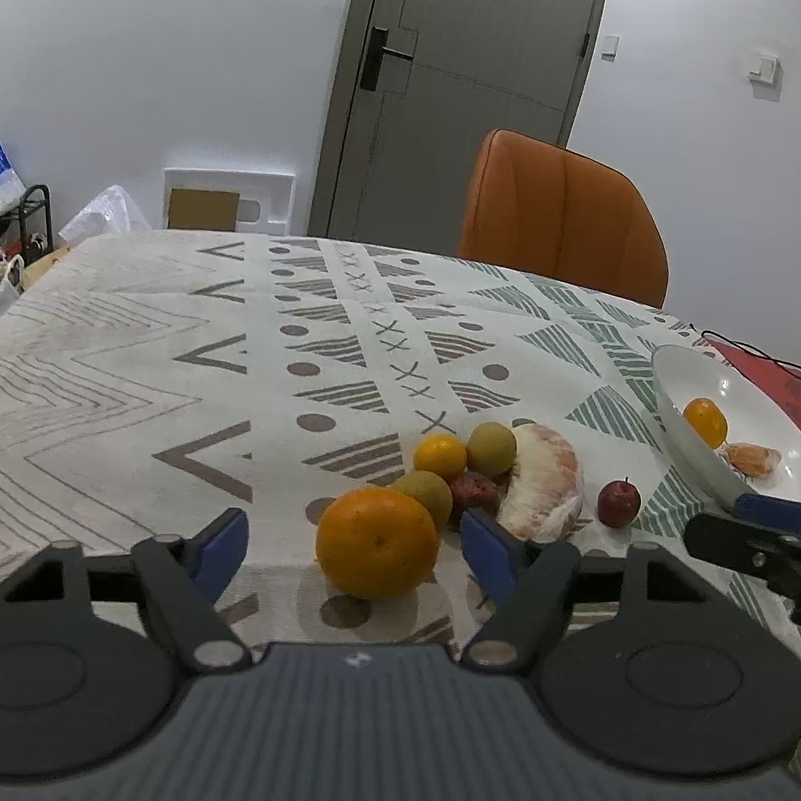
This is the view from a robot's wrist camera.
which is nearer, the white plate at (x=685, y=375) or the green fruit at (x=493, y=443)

Going with the green fruit.

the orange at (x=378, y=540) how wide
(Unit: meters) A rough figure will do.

0.04 meters

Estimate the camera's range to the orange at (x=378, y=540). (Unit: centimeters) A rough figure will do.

15 centimeters from the camera.

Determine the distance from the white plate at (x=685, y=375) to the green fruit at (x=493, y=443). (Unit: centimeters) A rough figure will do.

They're about 24 centimeters apart.

